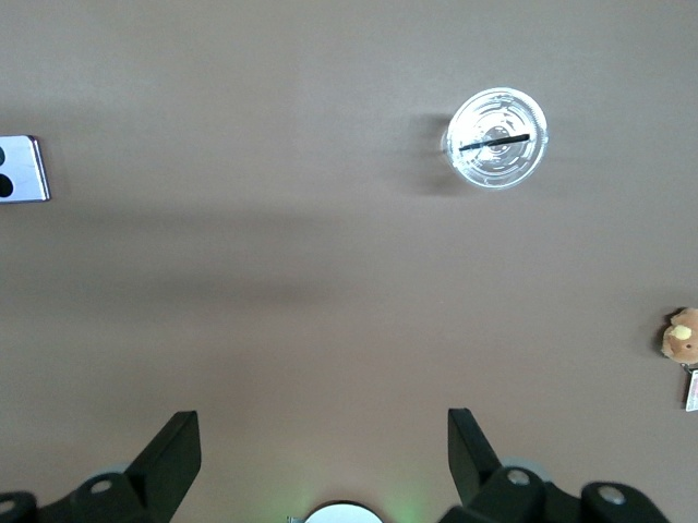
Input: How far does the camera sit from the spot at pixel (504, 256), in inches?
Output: Looks like 22.9 inches.
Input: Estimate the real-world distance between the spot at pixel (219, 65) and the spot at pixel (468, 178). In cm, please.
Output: About 34.6 centimetres, straight-line.
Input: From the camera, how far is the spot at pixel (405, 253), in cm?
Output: I'd estimate 58.4 centimetres.
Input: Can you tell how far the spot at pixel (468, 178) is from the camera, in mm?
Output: Close to 423 millimetres.
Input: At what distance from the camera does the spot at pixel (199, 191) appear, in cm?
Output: Roughly 57.0 centimetres from the viewpoint.
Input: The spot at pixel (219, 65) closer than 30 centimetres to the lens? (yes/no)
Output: no
